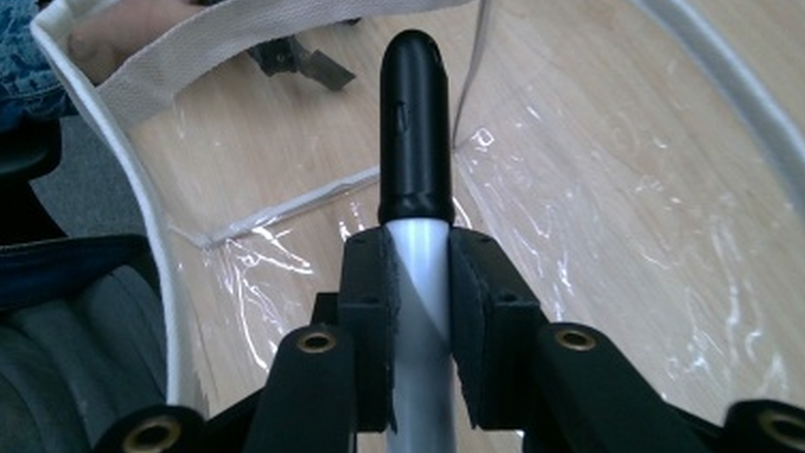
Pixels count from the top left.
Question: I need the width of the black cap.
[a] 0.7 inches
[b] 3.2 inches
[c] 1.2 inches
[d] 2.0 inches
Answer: [a] 0.7 inches

